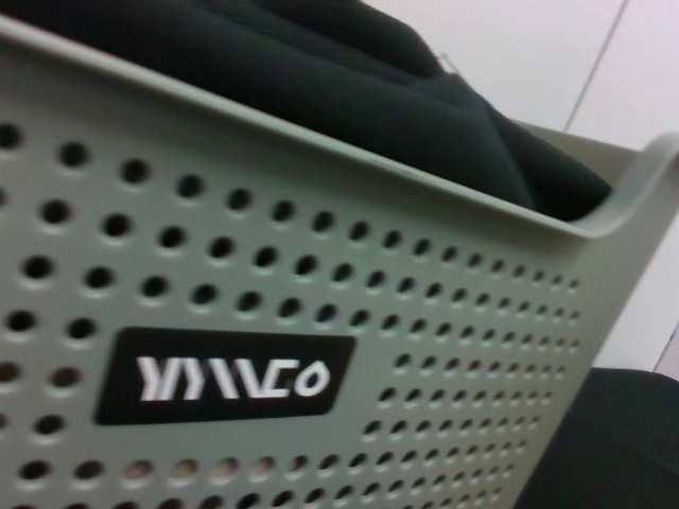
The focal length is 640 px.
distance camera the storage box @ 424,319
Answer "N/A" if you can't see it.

17.8 centimetres.

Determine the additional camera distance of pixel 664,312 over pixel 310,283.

59.8 centimetres.

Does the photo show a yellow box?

No.

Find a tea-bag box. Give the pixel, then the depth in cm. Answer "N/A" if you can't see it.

N/A

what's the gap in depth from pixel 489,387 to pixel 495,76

26.1 centimetres.

